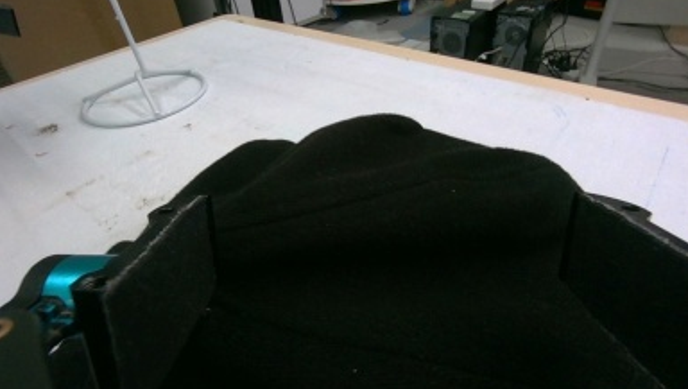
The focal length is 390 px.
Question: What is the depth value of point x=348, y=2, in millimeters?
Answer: approx. 2660 mm

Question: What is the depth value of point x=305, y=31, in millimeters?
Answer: approx. 568 mm

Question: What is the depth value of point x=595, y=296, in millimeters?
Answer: approx. 89 mm

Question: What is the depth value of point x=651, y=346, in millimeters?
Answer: approx. 71 mm

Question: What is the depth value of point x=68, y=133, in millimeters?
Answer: approx. 392 mm

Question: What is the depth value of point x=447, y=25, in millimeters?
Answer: approx. 1491 mm

